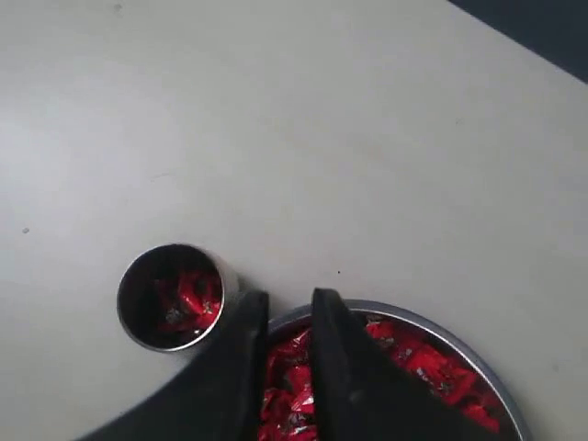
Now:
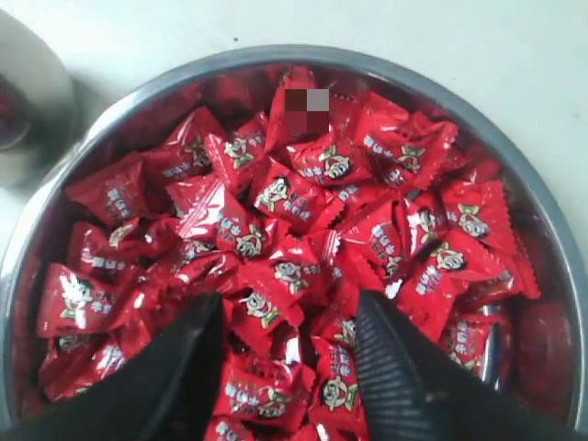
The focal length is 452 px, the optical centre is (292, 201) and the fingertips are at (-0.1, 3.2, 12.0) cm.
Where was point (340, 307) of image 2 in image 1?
out of view
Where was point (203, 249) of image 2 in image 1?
[302, 418]
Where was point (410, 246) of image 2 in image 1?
out of view
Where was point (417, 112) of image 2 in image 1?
[452, 360]
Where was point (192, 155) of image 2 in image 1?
[305, 353]
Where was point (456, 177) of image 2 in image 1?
[470, 401]
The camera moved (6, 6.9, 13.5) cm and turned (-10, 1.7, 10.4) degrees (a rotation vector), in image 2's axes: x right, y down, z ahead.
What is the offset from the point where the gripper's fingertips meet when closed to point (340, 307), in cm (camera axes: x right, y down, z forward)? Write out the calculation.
In image 1: out of view, so can't triangulate
Depth by eye ≈ 19.2 cm
Right of the camera = (x − centre x) × depth ÷ focal length = (340 − 292) × 19.2 ÷ 452 = 2.0 cm
Down from the camera = (y − centre y) × depth ÷ focal length = (307 − 201) × 19.2 ÷ 452 = 4.5 cm
From the fingertips = (right, down, depth) − fingertips = (2.0, 4.5, 19.2) − (-0.1, 3.2, 12.0) = (2.1, 1.3, 7.2) cm
Would the fingertips close on that exact spot? no
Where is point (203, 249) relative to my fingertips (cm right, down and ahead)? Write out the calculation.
In image 1: (302, 418)
Lens distortion: small
Without the rotation = (302, 418) rotated by (10, -1.7, -10.4) degrees = (318, 324)
Shift in x = 318 − 203 = 115 px
Pixels from centre = 318 − 292 = 26 px
Depth = (focal length × move right − pixels from centre × move ahead) ÷ shift = (452 × 6 − 26 × 13.5) ÷ 115 = (2712 − 351) ÷ 115 = 2361 ÷ 115 = 20.5 cm
Right of the camera = (x − centre x) × depth ÷ focal length = (203 − 292) × 20.5 ÷ 452 = -4.0 cm
Down from the camera = (y − centre y) × depth ÷ focal length = (249 − 201) × 20.5 ÷ 452 = 2.2 cm
From the fingertips = (right, down, depth) − fingertips = (-4.0, 2.2, 20.5) − (-0.1, 3.2, 12.0) = (-3.9, -1.0, 8.5) cm
Would the fingertips close on that exact spot? no
